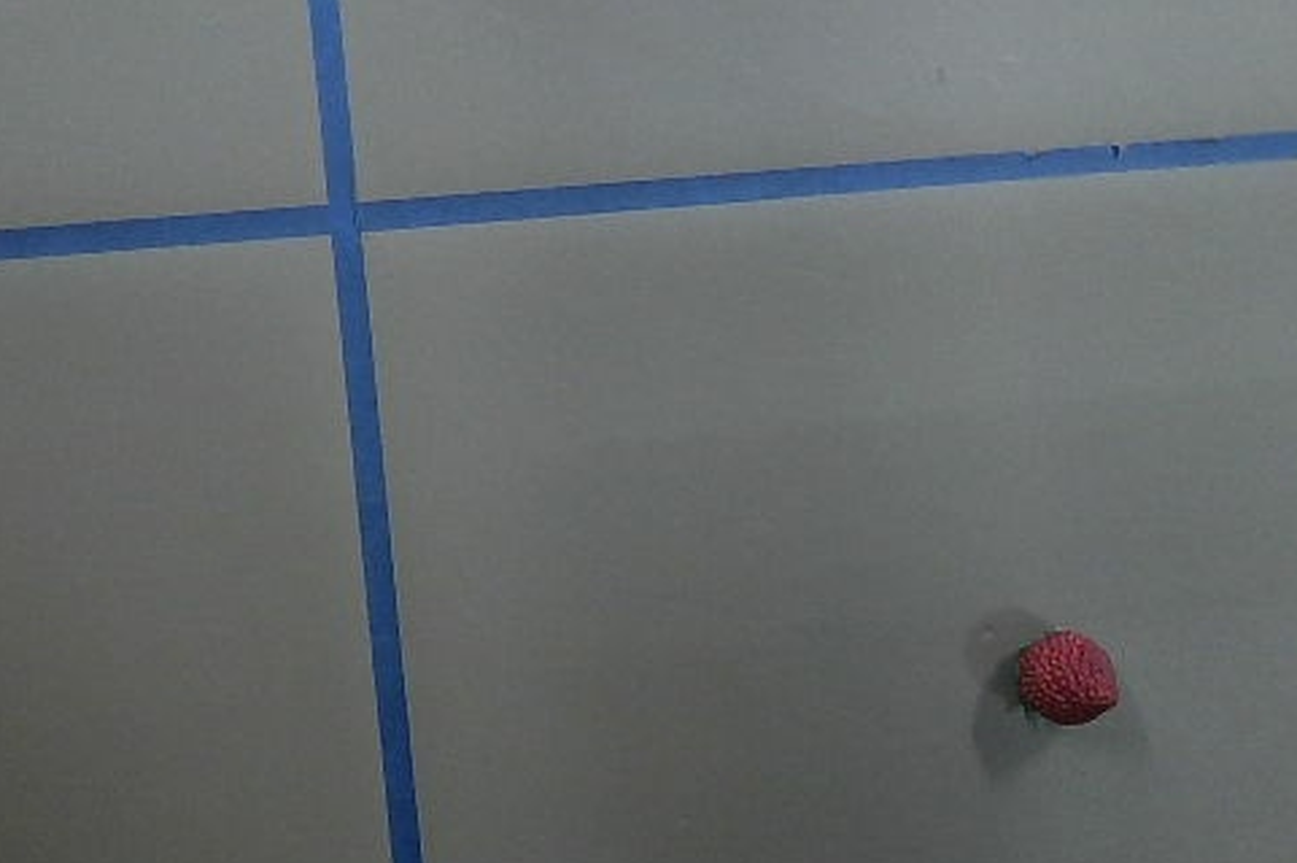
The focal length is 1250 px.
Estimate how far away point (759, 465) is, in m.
0.427
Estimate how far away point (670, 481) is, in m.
0.425
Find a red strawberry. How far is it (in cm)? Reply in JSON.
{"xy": [1069, 683], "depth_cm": 40.8}
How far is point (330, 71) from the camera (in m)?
0.414
